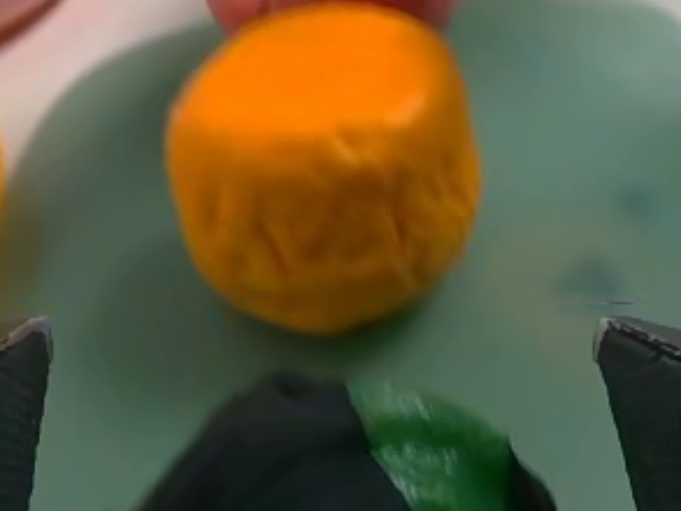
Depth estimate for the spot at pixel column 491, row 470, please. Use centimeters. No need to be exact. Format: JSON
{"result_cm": 12}
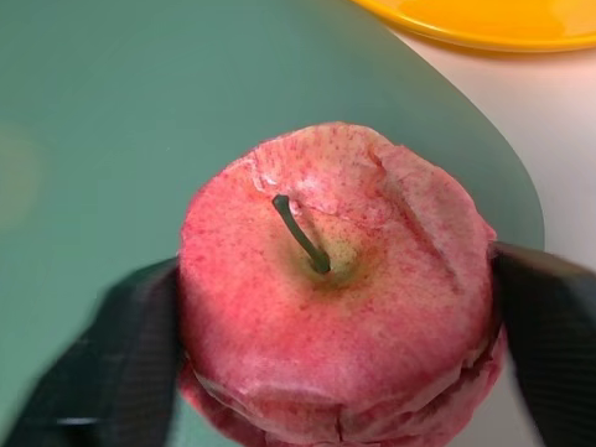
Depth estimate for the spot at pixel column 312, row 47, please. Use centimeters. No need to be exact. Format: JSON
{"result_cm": 21}
